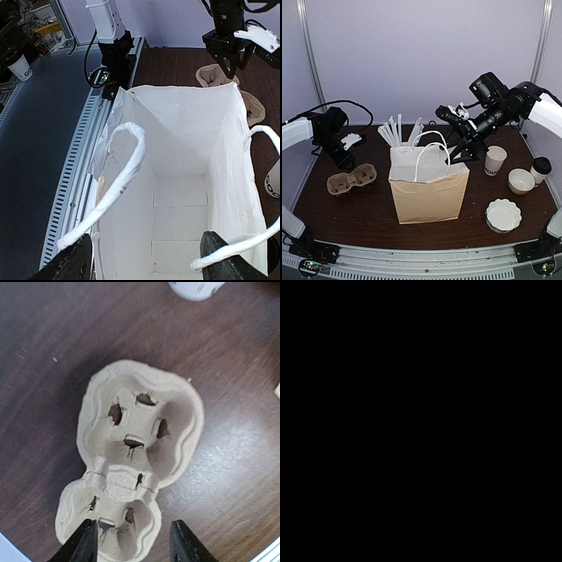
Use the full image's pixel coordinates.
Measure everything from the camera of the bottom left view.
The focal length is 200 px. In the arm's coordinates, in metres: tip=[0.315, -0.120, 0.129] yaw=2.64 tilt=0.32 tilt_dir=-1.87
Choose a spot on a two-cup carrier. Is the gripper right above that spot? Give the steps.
Two-cup carrier: pixel (137, 439)
Where the gripper would land: (140, 474)
Offset right in the image ≈ -0.004 m
Offset up in the image ≈ 0.028 m
Image right, in the arm's axes = (cos(yaw), sin(yaw)) = (cos(2.64), sin(2.64)) = (-0.877, 0.481)
Image up, in the arm's axes = (-sin(yaw), cos(yaw)) = (-0.481, -0.877)
Move = offset right · image right + offset up · image up = -0.004 · (-0.877, 0.481) + 0.028 · (-0.481, -0.877) = (-0.010, -0.026) m
Goal = tip + move = (0.315, -0.120) + (-0.010, -0.026) = (0.305, -0.146) m
Distance to move = √((-0.010)² + (-0.026)²) = 0.028 m
Lined up (within 0.02 m)? 0.028 ≥ 0.02, so no
